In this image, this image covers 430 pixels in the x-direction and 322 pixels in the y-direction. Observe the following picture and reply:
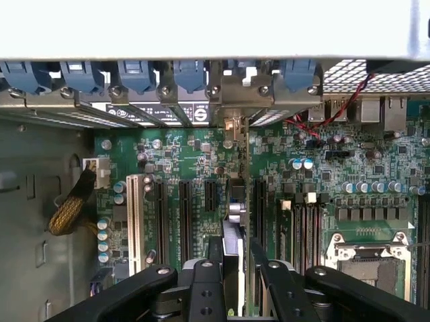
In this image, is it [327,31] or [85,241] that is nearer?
[327,31]

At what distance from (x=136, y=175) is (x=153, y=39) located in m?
0.153

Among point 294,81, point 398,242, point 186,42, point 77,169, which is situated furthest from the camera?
point 398,242

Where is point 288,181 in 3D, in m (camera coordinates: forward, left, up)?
(0.222, -0.062, -0.015)

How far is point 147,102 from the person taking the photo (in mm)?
111

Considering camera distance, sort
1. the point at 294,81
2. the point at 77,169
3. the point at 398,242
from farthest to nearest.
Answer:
the point at 398,242
the point at 77,169
the point at 294,81

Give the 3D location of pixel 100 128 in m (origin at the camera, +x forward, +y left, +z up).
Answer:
(0.210, 0.091, 0.028)

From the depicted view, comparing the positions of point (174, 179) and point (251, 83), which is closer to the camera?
point (251, 83)

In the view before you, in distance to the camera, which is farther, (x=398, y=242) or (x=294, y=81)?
(x=398, y=242)

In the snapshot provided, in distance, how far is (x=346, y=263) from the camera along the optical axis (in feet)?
0.734

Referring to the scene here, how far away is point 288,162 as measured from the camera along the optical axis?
221 millimetres

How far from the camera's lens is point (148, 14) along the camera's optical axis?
2.60 inches

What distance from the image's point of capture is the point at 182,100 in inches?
4.34

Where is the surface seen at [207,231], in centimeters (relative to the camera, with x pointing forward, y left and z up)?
(22.2, 0.6, -5.6)

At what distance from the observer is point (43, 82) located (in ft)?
0.323

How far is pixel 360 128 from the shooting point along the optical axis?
0.220 metres

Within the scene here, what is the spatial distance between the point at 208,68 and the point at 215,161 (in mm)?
121

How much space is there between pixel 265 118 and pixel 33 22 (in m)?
0.117

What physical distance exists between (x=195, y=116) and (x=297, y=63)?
75 millimetres

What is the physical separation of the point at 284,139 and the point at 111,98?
15.0 cm

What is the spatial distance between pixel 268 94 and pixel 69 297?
7.67 inches

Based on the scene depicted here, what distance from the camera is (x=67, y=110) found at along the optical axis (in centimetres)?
11.7

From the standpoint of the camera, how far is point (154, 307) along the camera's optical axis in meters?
0.093
